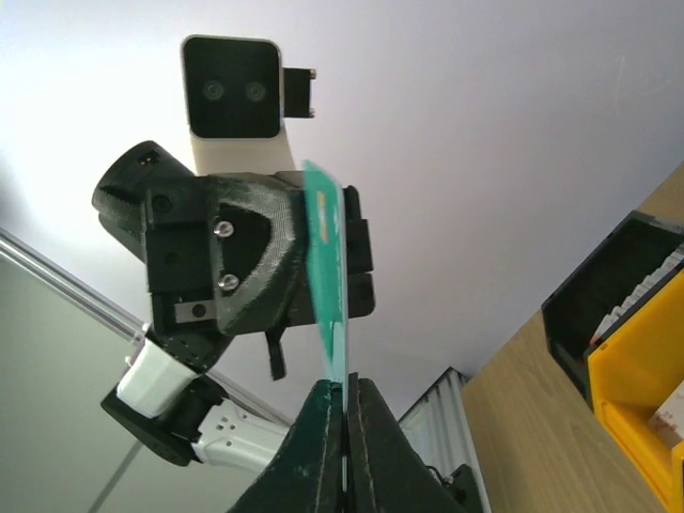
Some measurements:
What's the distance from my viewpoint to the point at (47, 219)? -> ~27.8 inches
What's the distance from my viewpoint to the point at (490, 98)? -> ~23.5 inches
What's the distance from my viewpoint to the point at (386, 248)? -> ~26.9 inches
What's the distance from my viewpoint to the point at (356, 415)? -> ~2.9 inches
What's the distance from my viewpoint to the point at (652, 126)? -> ~22.9 inches
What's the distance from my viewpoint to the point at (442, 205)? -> ~25.6 inches
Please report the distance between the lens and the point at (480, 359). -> ~28.6 inches
